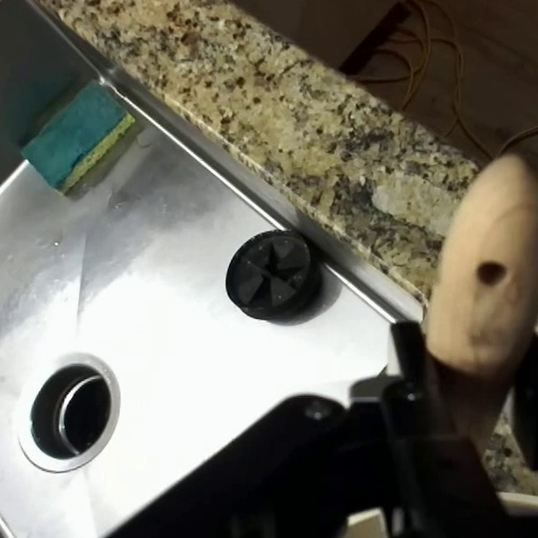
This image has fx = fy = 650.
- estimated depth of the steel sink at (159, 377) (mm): 607
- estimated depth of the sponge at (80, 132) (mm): 684
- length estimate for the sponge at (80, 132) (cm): 11
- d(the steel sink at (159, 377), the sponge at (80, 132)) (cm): 28
